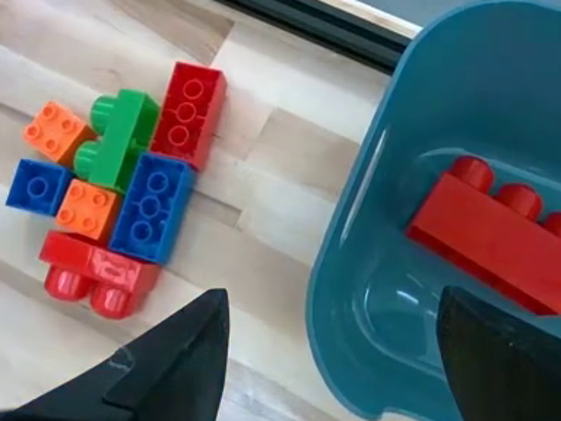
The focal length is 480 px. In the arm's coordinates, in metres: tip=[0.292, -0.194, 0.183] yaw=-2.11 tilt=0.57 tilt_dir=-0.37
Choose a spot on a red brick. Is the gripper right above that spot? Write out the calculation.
Red brick: pixel (498, 236)
Where the gripper would land: (347, 321)
Error right in the picture ≈ 0.085 m
Error up in the picture ≈ 0.047 m
Picture right, in the arm's axes = (cos(yaw), sin(yaw)) = (cos(-2.11), sin(-2.11)) = (-0.513, -0.858)
Picture up, in the arm's axes = (-sin(yaw), cos(yaw)) = (0.858, -0.513)
Move = error right * picture right + error up * picture up = 0.085 * (-0.513, -0.858) + 0.047 * (0.858, -0.513) = (-0.003, -0.097) m
Target = tip + move = (0.292, -0.194) + (-0.003, -0.097) = (0.289, -0.291) m
Length of the move = sqrt((-0.003)^2 + (-0.097)^2) = 0.097 m
Lined up (within 0.02 m)? 0.097 >= 0.02, so no
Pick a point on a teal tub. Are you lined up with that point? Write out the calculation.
Teal tub: pixel (520, 105)
Where the gripper would land: (347, 321)
Error right in the picture ≈ 0.093 m
Error up in the picture ≈ 0.113 m
Picture right, in the arm's axes = (cos(yaw), sin(yaw)) = (cos(-2.11), sin(-2.11)) = (-0.513, -0.858)
Picture up, in the arm's axes = (-sin(yaw), cos(yaw)) = (0.858, -0.513)
Move = error right * picture right + error up * picture up = 0.093 * (-0.513, -0.858) + 0.113 * (0.858, -0.513) = (0.049, -0.138) m
Target = tip + move = (0.292, -0.194) + (0.049, -0.138) = (0.341, -0.332) m
Length of the move = sqrt(0.049^2 + (-0.138)^2) = 0.146 m
Lined up (within 0.02 m)? 0.146 >= 0.02, so no
